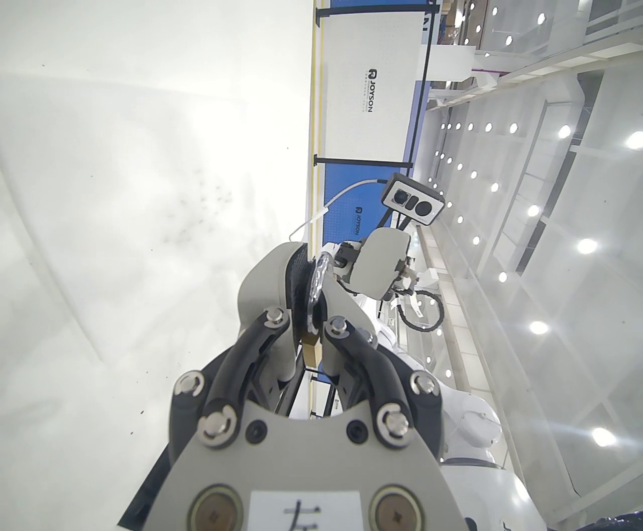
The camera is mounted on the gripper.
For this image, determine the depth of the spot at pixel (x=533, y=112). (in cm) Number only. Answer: 691.4
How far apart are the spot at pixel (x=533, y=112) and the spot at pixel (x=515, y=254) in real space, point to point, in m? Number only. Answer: 4.484
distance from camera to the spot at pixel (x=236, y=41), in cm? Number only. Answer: 26.5
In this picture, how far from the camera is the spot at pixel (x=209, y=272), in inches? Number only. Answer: 12.0
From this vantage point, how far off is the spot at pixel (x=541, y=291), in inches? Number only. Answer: 252.6
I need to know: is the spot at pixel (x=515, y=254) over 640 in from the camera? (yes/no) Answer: no
